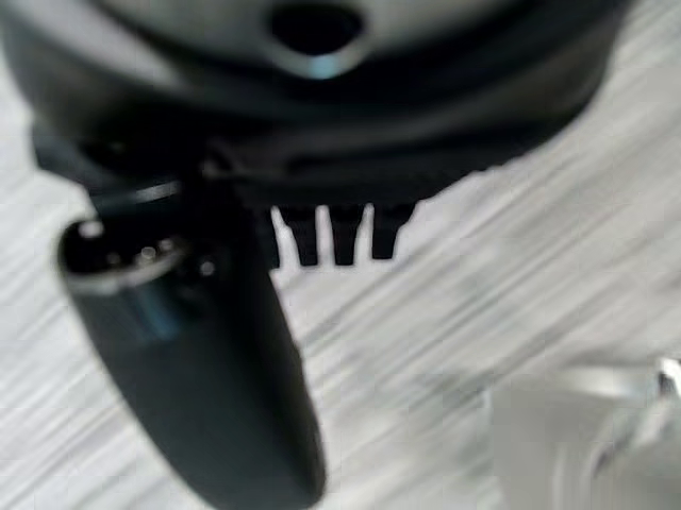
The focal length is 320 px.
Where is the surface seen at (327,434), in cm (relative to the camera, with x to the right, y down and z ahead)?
(-2.4, 31.9, 61.0)

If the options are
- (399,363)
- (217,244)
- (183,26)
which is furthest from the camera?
(399,363)

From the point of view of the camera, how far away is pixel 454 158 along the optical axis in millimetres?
69

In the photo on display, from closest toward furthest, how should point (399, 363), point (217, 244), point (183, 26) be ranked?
point (183, 26), point (217, 244), point (399, 363)

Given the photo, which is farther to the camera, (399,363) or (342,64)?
(399,363)

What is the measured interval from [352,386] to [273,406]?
56.3 cm

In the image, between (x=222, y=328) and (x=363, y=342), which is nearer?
(x=222, y=328)

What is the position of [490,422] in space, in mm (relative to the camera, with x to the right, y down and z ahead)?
(243, 253, 521)

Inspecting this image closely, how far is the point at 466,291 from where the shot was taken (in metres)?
0.587

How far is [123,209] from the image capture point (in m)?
0.062

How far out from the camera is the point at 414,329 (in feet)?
1.963

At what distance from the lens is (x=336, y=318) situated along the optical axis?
0.645 metres

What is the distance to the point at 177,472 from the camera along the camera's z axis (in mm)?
80

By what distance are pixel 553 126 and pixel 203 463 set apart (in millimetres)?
113

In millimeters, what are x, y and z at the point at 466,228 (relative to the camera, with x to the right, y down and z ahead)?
(240, -70, 607)

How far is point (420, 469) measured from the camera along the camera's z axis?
0.547 metres

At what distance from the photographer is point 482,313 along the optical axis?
0.572 metres

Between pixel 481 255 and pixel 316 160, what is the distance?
0.591m

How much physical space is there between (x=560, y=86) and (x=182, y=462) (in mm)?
118

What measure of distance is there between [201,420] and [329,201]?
0.060 m

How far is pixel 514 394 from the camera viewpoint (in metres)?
0.518

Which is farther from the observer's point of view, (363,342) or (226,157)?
(363,342)

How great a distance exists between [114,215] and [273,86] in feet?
0.131
